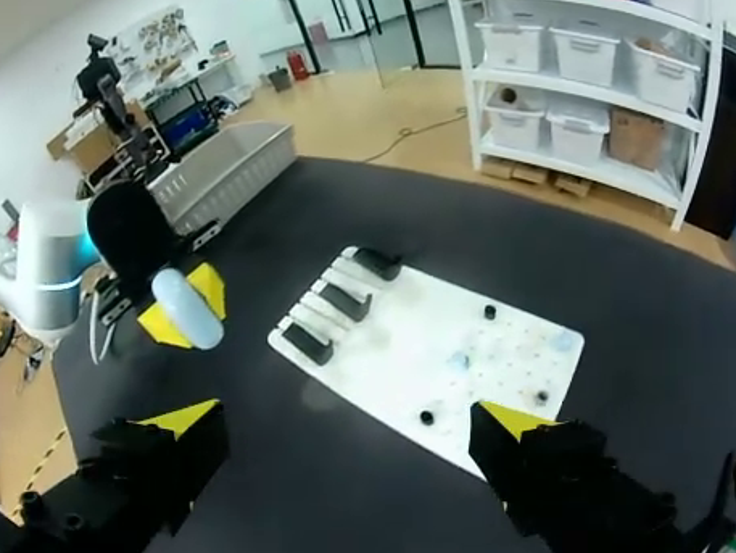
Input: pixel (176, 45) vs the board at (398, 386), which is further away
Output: pixel (176, 45)
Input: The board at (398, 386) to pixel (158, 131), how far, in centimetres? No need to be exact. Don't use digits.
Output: three hundred seventy-six centimetres
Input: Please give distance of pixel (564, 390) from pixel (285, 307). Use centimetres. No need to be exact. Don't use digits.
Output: thirty-two centimetres
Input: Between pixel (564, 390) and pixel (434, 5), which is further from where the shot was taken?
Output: pixel (434, 5)
